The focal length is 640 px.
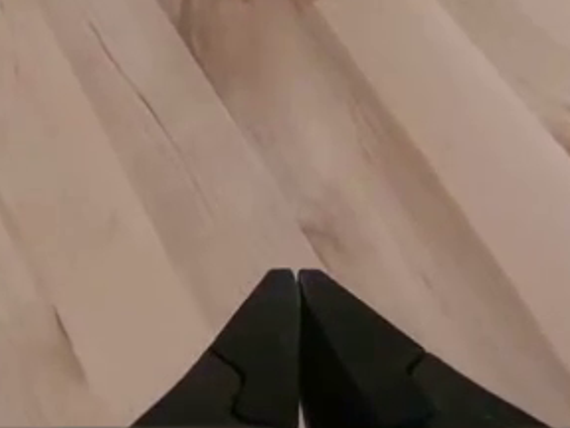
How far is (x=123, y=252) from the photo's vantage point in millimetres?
235

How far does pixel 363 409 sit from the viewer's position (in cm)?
6.9

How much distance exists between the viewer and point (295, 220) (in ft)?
0.757

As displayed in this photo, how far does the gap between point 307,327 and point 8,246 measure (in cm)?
19.1

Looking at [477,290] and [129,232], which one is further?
[129,232]

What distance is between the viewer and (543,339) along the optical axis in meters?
0.211

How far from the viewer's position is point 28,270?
238 millimetres

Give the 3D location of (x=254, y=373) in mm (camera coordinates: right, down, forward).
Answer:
(-3, 17, 70)

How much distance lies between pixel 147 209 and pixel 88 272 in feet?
0.105

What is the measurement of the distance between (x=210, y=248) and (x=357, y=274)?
2.08 inches

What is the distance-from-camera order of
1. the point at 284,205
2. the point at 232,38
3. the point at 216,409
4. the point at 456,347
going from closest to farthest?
the point at 216,409 → the point at 456,347 → the point at 284,205 → the point at 232,38

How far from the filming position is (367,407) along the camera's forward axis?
0.222 feet

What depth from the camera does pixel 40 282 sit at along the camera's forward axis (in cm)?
23.6

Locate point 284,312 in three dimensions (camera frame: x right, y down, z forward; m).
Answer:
(0.000, 0.013, 0.088)

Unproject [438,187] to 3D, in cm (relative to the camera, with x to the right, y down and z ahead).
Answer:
(5.3, -1.0, 22.8)

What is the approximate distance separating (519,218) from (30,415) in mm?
181

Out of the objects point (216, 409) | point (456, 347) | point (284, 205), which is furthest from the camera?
point (284, 205)

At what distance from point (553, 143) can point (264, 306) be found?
17.2 centimetres

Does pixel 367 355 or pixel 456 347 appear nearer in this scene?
pixel 367 355

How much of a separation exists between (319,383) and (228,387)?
0.023 m

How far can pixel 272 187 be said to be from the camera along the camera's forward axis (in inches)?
9.27

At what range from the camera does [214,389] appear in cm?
6.6

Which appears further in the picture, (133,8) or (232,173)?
(133,8)
